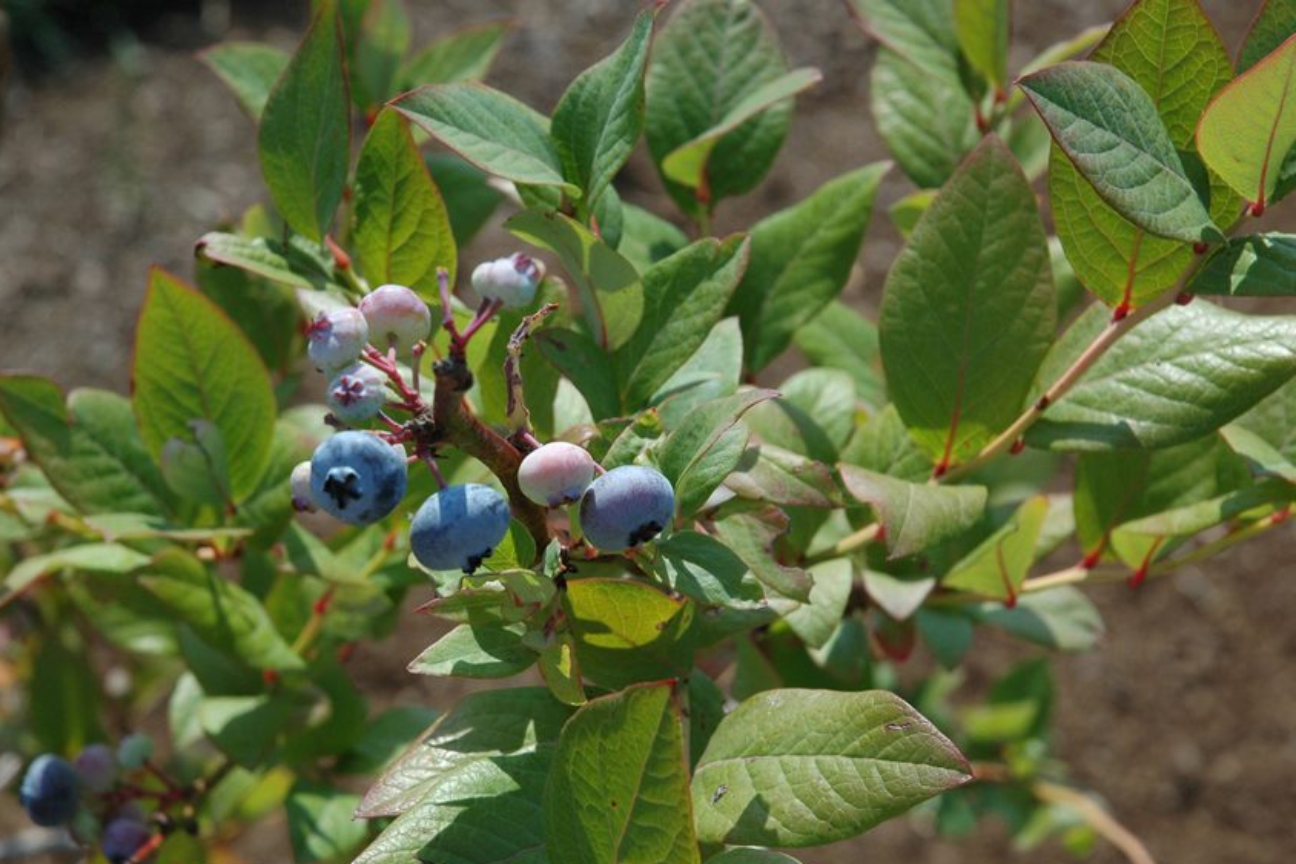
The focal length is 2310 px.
> Confirm or deny: the green leaf at 968,310 is wider than 6 centimeters. Write 1 for yes and 0 for no.
0
> Can you estimate how wide the cluster of blueberries at 458,508 actually is?
5 centimeters
> The green leaf at 968,310, length end to end?
5 centimeters
> width check, the blueberry at 459,527 vs 3 centimeters: is it wider
Write 1 for yes and 0 for no.
0
> Please compare the blueberry at 459,527 and the green leaf at 968,310 and say which is nearer to the camera.
the blueberry
